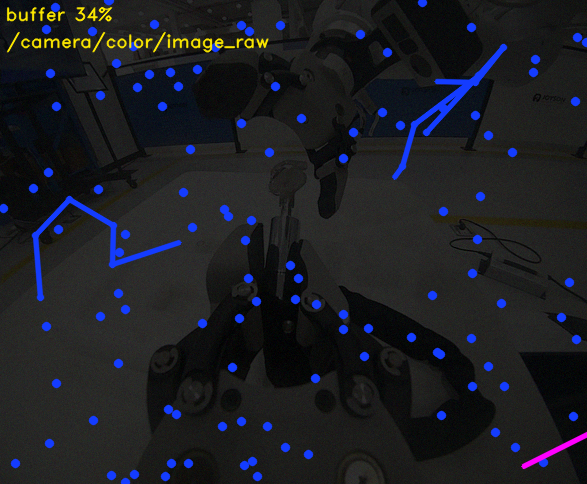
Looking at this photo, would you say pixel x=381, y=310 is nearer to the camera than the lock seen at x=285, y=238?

no

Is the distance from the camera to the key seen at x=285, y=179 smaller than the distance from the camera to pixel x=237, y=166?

yes

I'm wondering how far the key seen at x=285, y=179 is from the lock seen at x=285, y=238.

approximately 4.1 centimeters

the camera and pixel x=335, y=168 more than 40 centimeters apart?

no

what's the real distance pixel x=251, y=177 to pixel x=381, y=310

approximately 46.9 centimeters

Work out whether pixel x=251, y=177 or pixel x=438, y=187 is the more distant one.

pixel x=438, y=187

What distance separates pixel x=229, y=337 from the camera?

approximately 7.8 centimeters

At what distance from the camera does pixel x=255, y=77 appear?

approximately 15.7 centimeters

